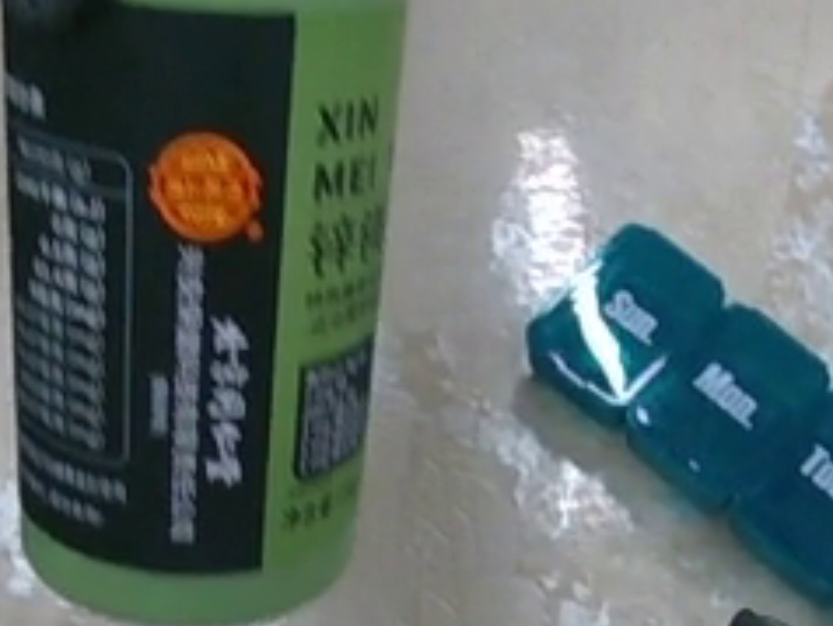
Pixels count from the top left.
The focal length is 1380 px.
How long do you think the black label at (x=215, y=187) is? A rough figure will do. Write numbers in words.
Seven centimetres.

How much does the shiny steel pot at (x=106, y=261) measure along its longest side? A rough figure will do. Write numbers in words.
Not in frame.

